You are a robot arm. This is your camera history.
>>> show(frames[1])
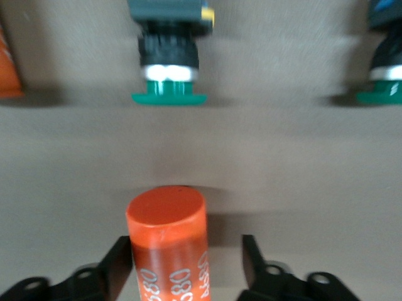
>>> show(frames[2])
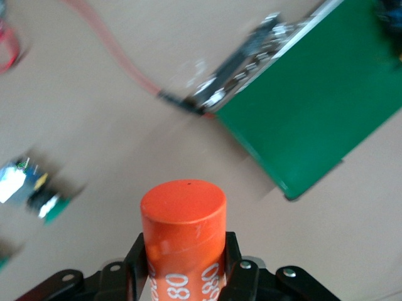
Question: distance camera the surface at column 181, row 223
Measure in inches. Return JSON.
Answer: {"result_in": 4.3}

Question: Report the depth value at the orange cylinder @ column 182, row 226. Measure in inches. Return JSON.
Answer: {"result_in": 4.3}

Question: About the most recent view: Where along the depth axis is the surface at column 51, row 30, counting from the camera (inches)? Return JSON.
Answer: {"result_in": 9.8}

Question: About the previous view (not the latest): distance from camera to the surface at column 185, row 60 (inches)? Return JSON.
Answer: {"result_in": 4.4}

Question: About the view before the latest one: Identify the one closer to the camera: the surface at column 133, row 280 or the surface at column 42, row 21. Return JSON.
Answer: {"result": "surface at column 42, row 21"}

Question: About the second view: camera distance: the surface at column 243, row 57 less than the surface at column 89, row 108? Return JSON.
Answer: {"result": true}

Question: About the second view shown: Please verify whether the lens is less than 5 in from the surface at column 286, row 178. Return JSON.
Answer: {"result": false}

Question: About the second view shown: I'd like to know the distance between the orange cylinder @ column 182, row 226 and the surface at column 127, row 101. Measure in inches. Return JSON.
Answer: {"result_in": 8.5}

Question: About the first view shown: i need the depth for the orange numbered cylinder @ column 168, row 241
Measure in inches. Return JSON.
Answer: {"result_in": 5.0}

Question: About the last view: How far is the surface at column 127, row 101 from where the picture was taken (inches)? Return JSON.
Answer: {"result_in": 11.3}

